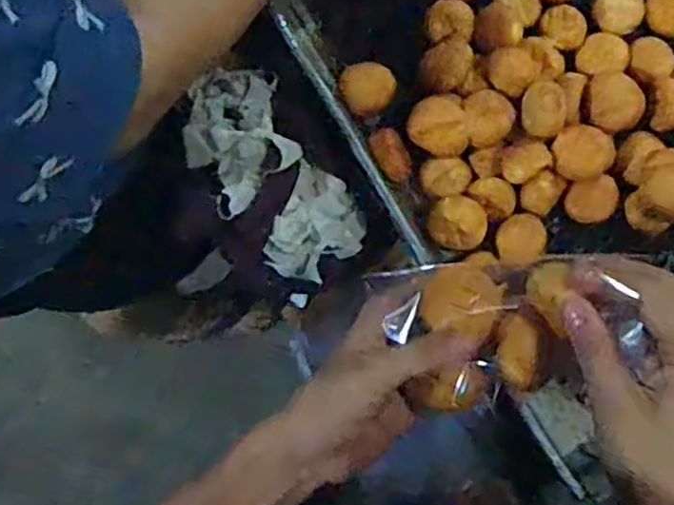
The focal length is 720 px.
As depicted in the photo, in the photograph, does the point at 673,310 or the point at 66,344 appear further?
the point at 66,344

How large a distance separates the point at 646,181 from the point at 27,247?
0.54 meters

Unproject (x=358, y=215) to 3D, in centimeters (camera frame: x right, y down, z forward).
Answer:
(2.4, -3.5, 66.6)

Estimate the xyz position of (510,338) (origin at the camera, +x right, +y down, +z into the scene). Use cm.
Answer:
(10.3, 5.0, 41.5)

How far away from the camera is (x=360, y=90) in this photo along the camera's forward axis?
660 mm

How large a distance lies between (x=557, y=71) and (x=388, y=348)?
34.5 centimetres

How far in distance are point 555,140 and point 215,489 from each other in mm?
390

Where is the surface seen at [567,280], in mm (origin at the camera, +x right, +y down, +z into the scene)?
(135, 16, 405)

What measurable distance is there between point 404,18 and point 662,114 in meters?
0.30

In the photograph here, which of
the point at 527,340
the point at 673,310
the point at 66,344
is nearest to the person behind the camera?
the point at 673,310

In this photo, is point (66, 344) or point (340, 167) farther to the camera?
point (66, 344)

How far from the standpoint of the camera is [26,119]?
45.6 cm

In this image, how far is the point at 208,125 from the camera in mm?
698

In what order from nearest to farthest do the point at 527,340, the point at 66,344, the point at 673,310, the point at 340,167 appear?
1. the point at 673,310
2. the point at 527,340
3. the point at 340,167
4. the point at 66,344

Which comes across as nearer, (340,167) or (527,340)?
(527,340)

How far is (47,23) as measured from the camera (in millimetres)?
456

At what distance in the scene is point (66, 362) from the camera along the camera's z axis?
5.139 ft

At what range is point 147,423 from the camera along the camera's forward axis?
5.147 feet

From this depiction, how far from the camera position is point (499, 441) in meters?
0.68

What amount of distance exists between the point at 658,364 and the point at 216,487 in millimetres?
257

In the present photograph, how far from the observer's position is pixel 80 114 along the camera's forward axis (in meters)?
0.50

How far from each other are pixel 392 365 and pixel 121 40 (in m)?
0.27

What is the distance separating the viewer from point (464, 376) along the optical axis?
43.5 cm
